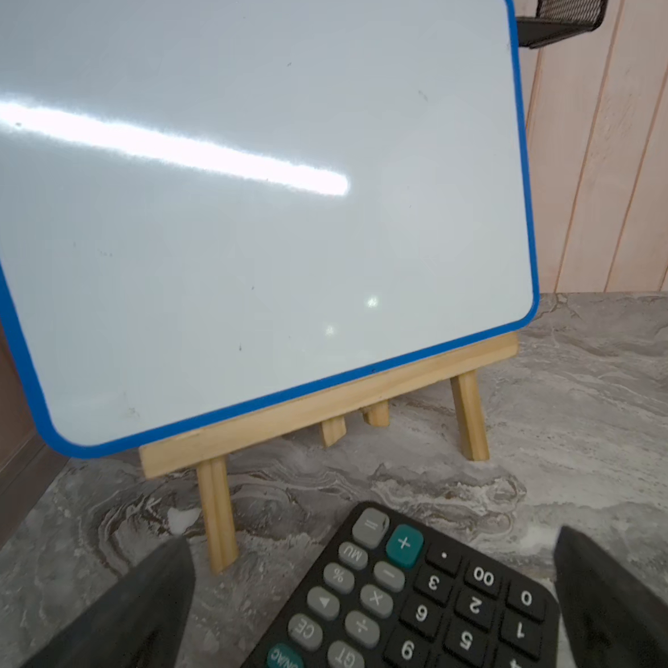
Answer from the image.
Operator: Is the pale wooden easel at (326,411) right of the gripper or left of it?
Robot: left
Operator: if the hand moves 0.2 metres straight ahead, does it still fall short of the pale wooden easel at (326,411)
True or false?
Robot: false
